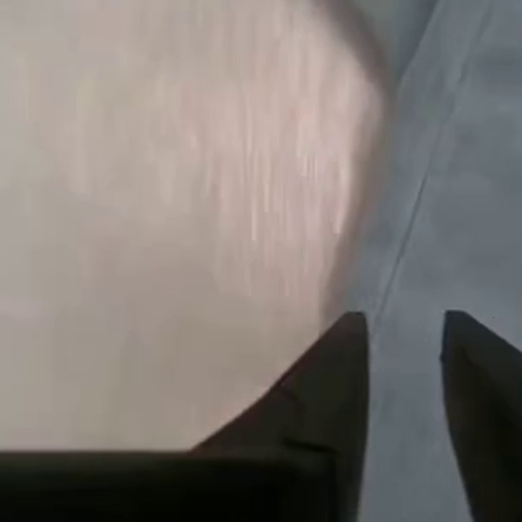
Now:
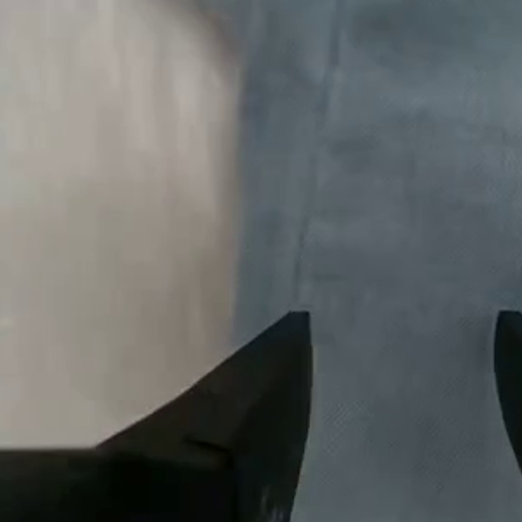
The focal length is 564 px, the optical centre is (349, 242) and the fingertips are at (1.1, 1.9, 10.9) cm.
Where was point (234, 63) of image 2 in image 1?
[384, 86]
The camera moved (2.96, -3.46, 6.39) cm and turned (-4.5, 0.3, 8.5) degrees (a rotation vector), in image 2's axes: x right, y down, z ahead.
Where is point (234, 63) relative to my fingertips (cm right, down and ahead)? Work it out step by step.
In image 1: (384, 86)
Lens distortion: small
Corrected for the turn = (384, 86) rotated by (4.5, -0.3, -8.5) degrees = (355, 34)
Parallax in x = 355 - 234 = 121 px
Pixels from centre = 355 - 349 = 6 px
Depth = (focal length * move right - pixels from centre * move ahead) / parallax = (564 * 2.96 - 6 * 6.39) / 121 = (1669.44 - 38.34) / 121 = 1631.1 / 121 = 13.5 cm
Right of the camera = (x - centre x) * depth / focal length = (234 - 349) * 13.5 / 564 = -2.8 cm
Down from the camera = (y - centre y) * depth / focal length = (63 - 242) * 13.5 / 564 = -4.3 cm
Offset = (right, down, depth) - fingertips = (-2.8, -4.3, 13.5) - (1.1, 1.9, 10.9) = (-3.9, -6.2, 2.6) cm
Would closing now pinch that exact spot? no
